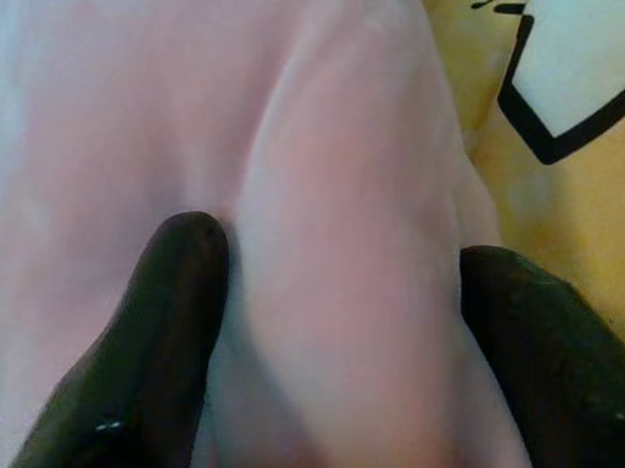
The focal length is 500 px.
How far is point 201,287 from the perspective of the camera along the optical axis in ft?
0.27

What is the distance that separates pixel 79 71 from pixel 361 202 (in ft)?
0.24

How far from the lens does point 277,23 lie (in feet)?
0.34

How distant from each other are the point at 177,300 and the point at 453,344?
0.144 ft

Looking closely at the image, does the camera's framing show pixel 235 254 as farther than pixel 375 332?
Yes

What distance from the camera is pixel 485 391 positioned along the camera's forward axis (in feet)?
0.26

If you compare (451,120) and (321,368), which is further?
(451,120)

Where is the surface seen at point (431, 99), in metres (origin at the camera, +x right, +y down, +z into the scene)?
(0.025, -0.028, 0.105)

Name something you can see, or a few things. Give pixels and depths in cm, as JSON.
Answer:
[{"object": "pillow", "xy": [333, 237], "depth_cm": 8.3}]

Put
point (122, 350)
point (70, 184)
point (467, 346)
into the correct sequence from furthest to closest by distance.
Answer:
point (70, 184), point (467, 346), point (122, 350)

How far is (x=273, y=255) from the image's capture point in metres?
0.09

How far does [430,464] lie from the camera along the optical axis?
68 mm

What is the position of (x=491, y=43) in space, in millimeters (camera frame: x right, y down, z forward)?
(65, -70, 181)

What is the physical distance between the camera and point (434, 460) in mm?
69

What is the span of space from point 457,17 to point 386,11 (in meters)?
0.12

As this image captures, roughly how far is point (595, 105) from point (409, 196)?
0.06 meters

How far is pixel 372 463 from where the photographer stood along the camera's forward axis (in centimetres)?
6.7

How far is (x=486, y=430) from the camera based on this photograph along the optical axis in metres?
0.07
